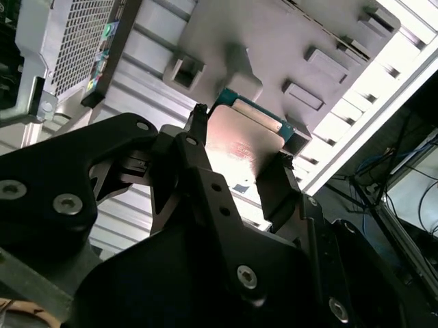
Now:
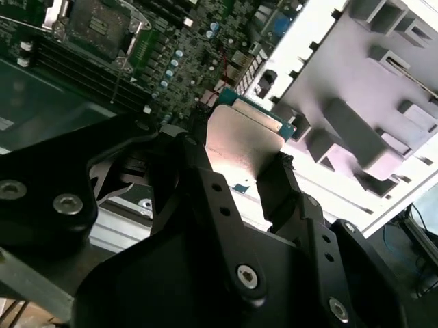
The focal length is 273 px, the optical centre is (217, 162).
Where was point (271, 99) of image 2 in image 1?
[167, 47]
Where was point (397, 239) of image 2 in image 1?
[375, 230]
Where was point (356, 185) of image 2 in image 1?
hidden
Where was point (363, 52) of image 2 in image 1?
out of view
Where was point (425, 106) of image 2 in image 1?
[332, 53]
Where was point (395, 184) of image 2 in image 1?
[307, 141]
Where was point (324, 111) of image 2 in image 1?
[225, 60]
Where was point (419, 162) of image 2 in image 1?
[339, 121]
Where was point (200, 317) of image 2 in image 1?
on the gripper
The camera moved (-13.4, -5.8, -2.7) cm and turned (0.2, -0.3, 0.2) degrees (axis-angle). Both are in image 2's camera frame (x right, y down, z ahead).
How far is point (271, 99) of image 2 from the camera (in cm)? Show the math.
In image 1: (167, 47)
Lens distortion: small
Without the rotation = (167, 47) rotated by (-0.2, 0.3, -0.2) degrees = (168, 48)
Shift in x = 168 − 271 = -103 px
Pixels from centre = 168 − 217 = -49 px
Depth = (focal length × move right − pixels from centre × move ahead) ÷ shift = (273 × (-13.4) − (-49) × (-2.7)) ÷ (-103) = (-3658.2 − 132.3) ÷ (-103) = -3790.5 ÷ (-103) = 36.8 cm
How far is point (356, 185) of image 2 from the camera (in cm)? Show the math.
In image 1: hidden, so can't triangulate
Depth ≈ 44.0 cm
